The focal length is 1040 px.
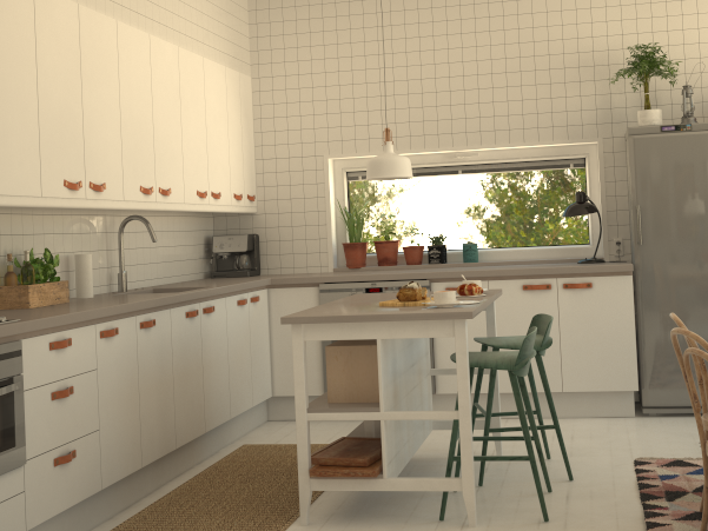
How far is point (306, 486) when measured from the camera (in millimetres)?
4371

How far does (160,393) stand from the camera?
5.08 m

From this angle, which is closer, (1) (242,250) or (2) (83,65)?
(2) (83,65)

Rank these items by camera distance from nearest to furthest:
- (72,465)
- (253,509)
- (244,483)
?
(72,465), (253,509), (244,483)

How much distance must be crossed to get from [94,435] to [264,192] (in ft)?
10.5

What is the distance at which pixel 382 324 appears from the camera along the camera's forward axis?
4281 mm

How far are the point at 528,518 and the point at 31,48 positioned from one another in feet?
9.36

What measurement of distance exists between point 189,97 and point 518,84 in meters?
2.23

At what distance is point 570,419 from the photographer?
6.40 m

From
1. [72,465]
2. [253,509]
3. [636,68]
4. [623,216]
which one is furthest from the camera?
[623,216]

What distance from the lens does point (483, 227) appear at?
719cm

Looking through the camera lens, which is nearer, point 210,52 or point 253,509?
point 253,509

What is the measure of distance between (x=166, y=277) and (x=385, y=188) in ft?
5.55

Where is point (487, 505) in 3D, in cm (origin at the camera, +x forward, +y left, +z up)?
(454, -57, -103)

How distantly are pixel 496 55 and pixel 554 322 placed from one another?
1859mm

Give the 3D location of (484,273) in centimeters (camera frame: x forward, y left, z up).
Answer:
(643, -81, -5)

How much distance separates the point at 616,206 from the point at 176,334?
312 cm

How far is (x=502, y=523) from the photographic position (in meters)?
4.27

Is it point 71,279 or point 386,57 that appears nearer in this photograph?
point 71,279

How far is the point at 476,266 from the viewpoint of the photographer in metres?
7.03

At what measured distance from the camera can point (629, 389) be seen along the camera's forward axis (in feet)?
20.7

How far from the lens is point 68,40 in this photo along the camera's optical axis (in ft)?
15.5

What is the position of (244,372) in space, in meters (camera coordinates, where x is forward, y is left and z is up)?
(6.28, 0.65, -0.63)
